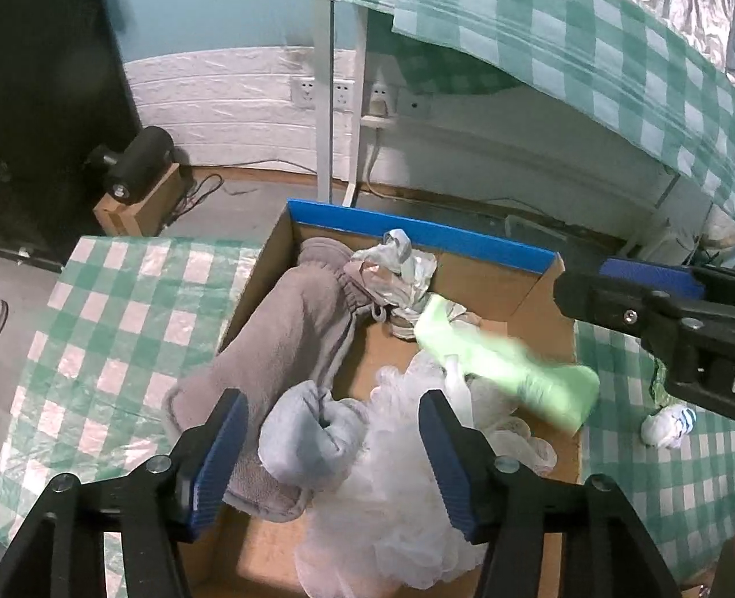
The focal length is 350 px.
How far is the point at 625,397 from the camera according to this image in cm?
31.5

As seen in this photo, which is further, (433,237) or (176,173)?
(176,173)

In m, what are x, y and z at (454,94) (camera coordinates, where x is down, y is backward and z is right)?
(-0.456, -0.682, 0.207)

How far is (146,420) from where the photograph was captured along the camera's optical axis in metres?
0.265

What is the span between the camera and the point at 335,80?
69.4 centimetres

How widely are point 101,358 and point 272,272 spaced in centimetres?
22.1

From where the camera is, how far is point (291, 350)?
8.03 inches

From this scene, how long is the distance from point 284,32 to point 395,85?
281 millimetres

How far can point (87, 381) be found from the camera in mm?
266

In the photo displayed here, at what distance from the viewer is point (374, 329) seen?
0.328 metres

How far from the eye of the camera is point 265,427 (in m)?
0.173

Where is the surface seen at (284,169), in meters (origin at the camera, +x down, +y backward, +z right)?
(-0.374, -0.942, -0.232)

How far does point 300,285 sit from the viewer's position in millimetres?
232

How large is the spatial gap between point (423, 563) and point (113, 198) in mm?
1003

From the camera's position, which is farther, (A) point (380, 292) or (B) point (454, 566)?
(A) point (380, 292)

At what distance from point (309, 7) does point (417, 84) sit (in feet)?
0.963

